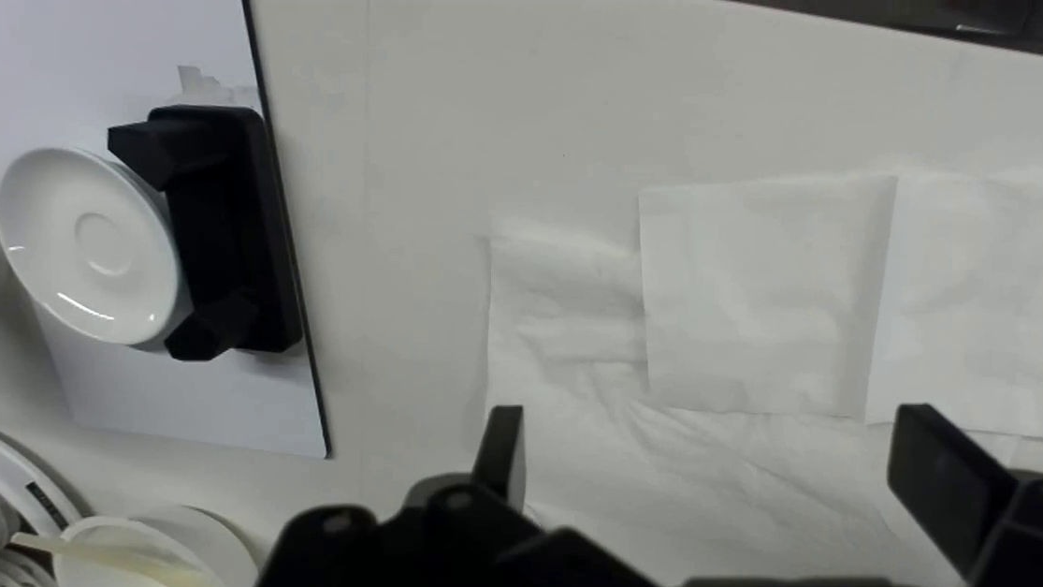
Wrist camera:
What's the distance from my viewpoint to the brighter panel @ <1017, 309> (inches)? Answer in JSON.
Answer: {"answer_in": 12.6}
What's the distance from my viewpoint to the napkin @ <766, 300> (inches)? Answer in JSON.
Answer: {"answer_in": 13.6}
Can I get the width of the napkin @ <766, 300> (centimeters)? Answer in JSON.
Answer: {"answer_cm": 11.5}
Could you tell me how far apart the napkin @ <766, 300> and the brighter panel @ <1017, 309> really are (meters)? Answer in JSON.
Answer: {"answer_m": 0.113}
